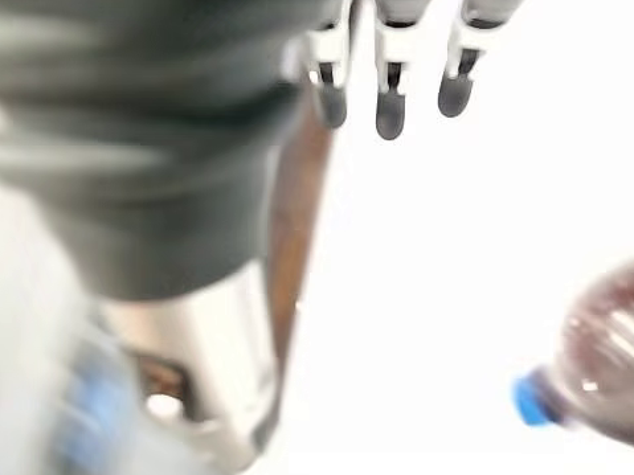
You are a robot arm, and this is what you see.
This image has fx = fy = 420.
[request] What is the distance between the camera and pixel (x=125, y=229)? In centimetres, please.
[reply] 8 cm
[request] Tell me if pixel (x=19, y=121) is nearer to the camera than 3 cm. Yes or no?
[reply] no
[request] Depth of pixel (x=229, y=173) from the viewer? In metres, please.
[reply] 0.08 m
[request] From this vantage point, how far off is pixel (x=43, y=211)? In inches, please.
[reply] 3 in
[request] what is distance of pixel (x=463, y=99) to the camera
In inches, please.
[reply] 6 in
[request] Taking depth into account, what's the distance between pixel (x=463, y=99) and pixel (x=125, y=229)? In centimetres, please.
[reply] 13 cm
